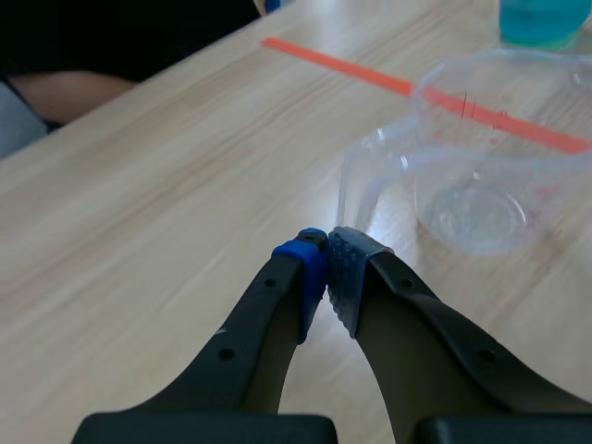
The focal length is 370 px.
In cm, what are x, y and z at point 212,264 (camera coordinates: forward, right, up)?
(25.8, -6.1, -2.4)

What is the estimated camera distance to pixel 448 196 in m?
0.255

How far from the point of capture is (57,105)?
0.511 meters

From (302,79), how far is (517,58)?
0.214 m

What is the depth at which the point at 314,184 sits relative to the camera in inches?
11.39

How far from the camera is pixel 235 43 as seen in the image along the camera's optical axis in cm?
49.6

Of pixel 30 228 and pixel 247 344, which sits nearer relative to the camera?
pixel 247 344

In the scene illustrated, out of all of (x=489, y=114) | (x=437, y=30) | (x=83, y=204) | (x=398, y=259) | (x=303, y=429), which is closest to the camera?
(x=303, y=429)

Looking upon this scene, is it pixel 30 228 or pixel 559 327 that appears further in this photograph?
pixel 30 228

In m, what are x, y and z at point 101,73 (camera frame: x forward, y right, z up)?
(0.539, -0.296, 0.234)

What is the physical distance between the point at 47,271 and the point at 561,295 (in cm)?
35.1

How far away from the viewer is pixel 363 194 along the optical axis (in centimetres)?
27.3

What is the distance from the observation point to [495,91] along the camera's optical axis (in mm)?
322

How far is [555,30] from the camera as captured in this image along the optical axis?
32.9 centimetres

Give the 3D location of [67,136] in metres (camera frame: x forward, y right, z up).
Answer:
(0.418, -0.269, 0.108)

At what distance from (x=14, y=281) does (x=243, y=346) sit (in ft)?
0.981

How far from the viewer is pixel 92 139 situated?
1.316ft

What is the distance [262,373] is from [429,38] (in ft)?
1.453

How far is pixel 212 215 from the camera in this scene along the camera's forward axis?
0.289 metres

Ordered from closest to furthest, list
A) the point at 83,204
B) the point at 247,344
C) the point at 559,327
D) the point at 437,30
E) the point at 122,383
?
1. the point at 247,344
2. the point at 559,327
3. the point at 122,383
4. the point at 83,204
5. the point at 437,30

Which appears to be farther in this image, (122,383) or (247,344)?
(122,383)

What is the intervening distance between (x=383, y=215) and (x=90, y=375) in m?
0.214

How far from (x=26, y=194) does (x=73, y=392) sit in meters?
0.236
